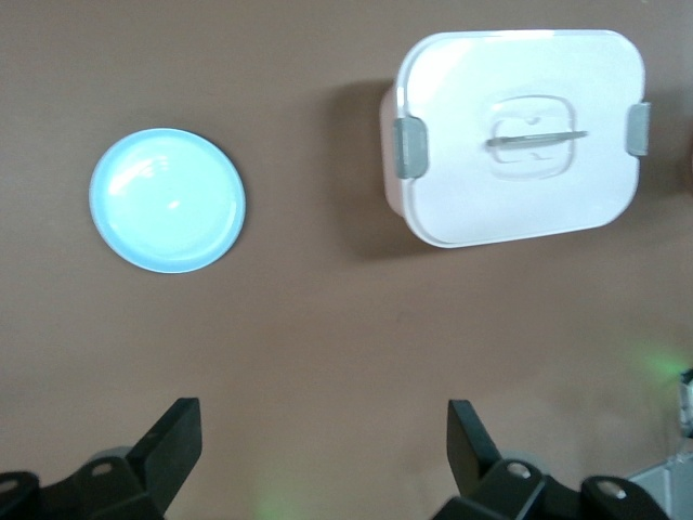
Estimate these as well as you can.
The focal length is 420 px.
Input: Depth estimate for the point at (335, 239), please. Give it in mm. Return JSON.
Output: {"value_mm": 620}
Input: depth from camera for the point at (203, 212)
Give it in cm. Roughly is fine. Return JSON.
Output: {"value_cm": 56}
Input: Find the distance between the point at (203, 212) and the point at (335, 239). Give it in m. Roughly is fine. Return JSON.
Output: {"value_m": 0.19}
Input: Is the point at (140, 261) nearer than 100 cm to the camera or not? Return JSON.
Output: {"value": true}
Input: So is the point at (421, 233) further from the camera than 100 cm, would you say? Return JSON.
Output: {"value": false}
